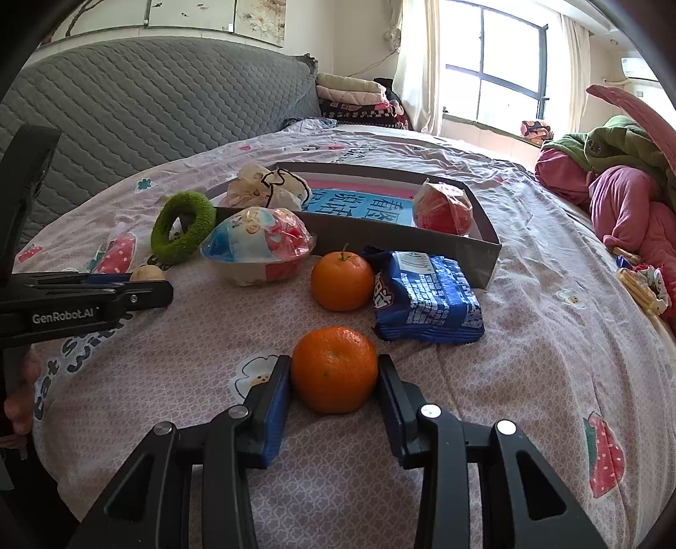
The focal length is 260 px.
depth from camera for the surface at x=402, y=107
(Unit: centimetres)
approximately 196.7 cm
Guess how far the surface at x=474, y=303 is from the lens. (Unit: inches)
approximately 4.8 in
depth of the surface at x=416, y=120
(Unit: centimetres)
approximately 200.2 cm
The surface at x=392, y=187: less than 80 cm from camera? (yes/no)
yes
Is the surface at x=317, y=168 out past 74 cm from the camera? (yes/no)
no
